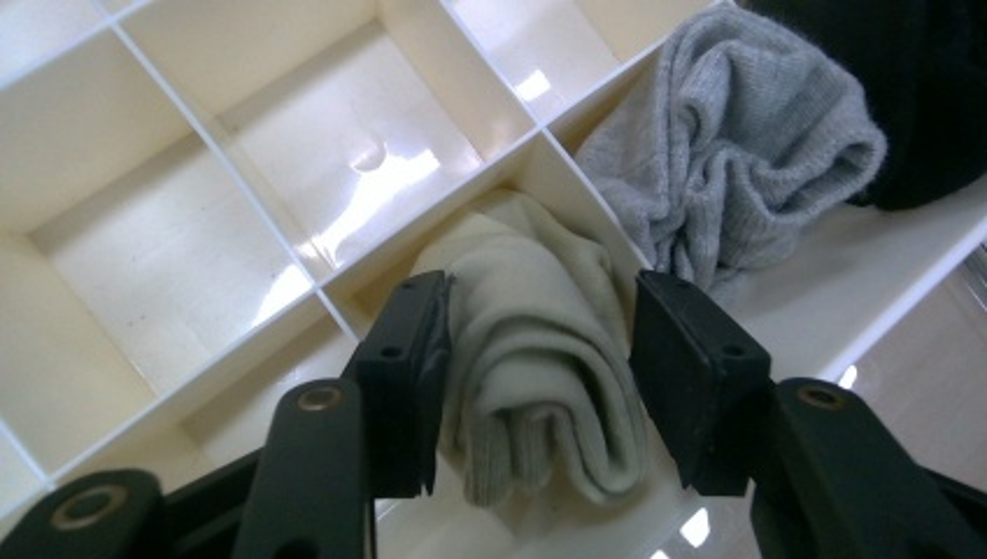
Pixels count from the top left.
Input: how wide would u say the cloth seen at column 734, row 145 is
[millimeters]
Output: 53 millimeters
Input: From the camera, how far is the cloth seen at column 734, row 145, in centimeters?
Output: 11.0 centimeters
